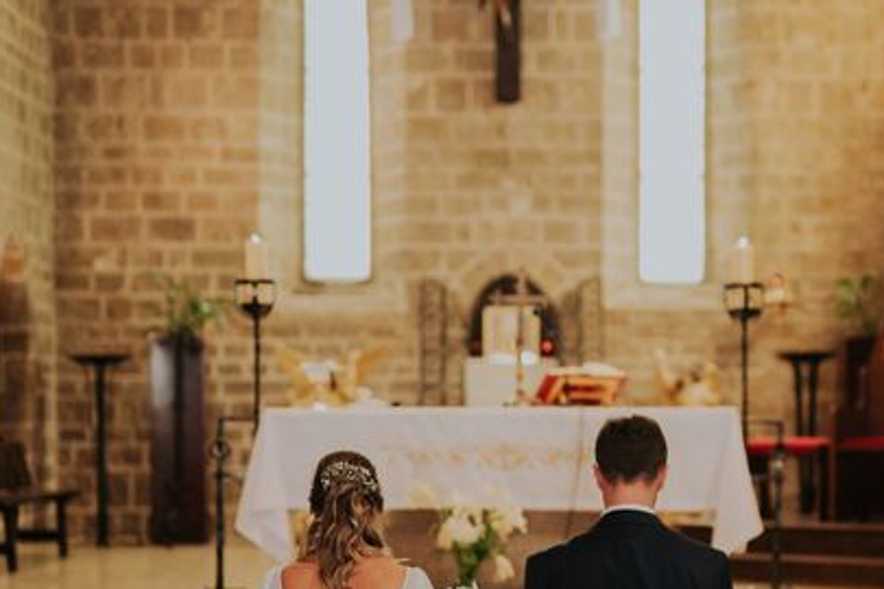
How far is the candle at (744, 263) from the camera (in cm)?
977.3
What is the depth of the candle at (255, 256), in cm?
925.8
